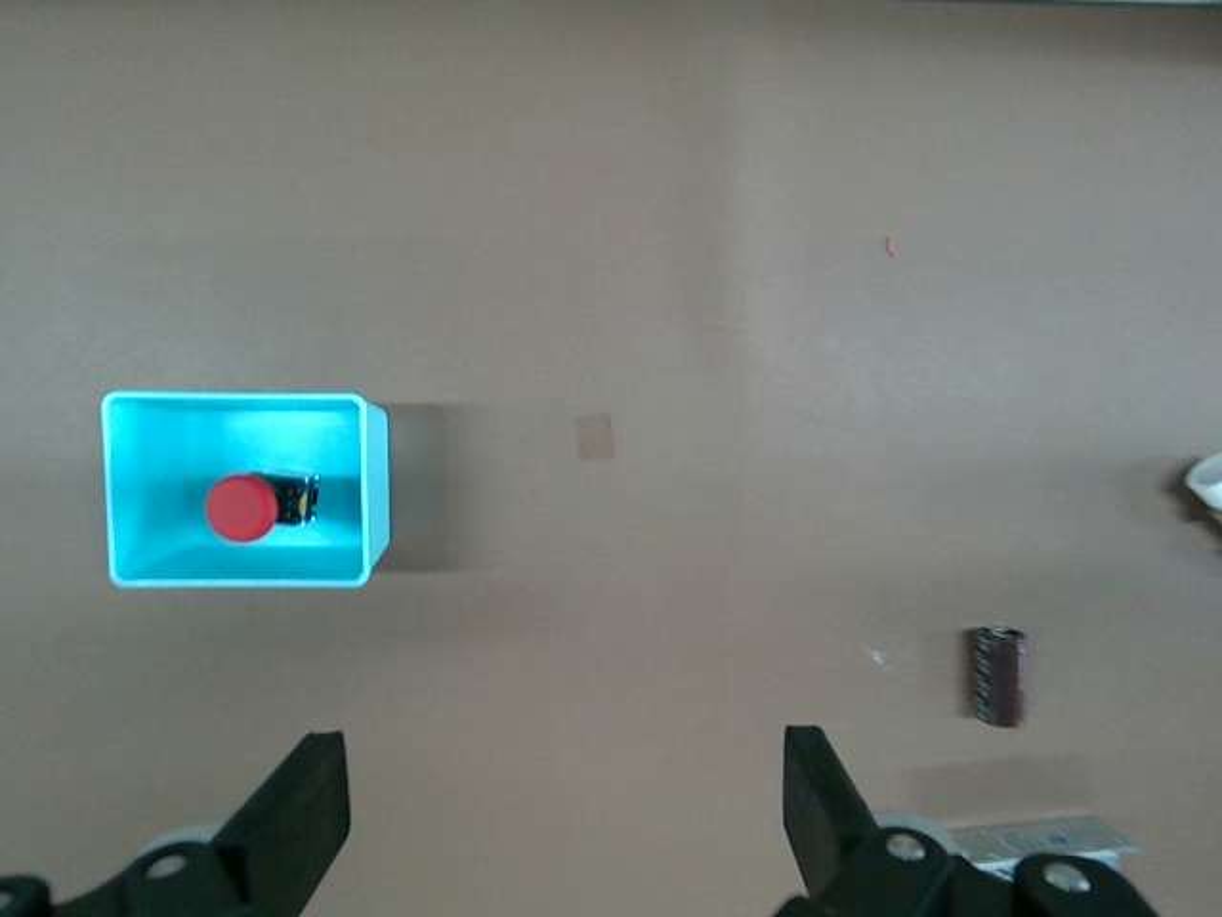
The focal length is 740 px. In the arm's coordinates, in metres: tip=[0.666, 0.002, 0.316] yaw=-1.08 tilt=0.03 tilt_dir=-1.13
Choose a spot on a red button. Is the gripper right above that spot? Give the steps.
Red button: pixel (239, 507)
Where the gripper would land: (587, 517)
Gap right in the image ~ -0.188 m
Gap up in the image ~ 0.022 m
Image right, in the arm's axes = (cos(yaw), sin(yaw)) = (cos(-1.08), sin(-1.08)) = (0.471, -0.882)
Image up, in the arm's axes = (-sin(yaw), cos(yaw)) = (0.882, 0.471)
Move = gap right * image right + gap up * image up = -0.188 * (0.471, -0.882) + 0.022 * (0.882, 0.471) = (-0.069, 0.176) m
Goal = tip + move = (0.666, 0.002) + (-0.069, 0.176) = (0.597, 0.178) m
Length of the move = sqrt((-0.069)**2 + 0.176**2) = 0.189 m
Lined up (within 0.02 m)? 0.189 >= 0.02, so no
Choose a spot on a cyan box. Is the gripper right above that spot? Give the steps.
Cyan box: pixel (172, 444)
Where the gripper would land: (587, 517)
Gap right in the image ~ -0.258 m
Gap up in the image ~ 0.055 m
Image right, in the arm's axes = (cos(yaw), sin(yaw)) = (cos(-1.08), sin(-1.08)) = (0.471, -0.882)
Image up, in the arm's axes = (-sin(yaw), cos(yaw)) = (0.882, 0.471)
Move = gap right * image right + gap up * image up = -0.258 * (0.471, -0.882) + 0.055 * (0.882, 0.471) = (-0.073, 0.253) m
Goal = tip + move = (0.666, 0.002) + (-0.073, 0.253) = (0.593, 0.255) m
Length of the move = sqrt((-0.073)**2 + 0.253**2) = 0.263 m
Lined up (within 0.02 m)? 0.263 >= 0.02, so no
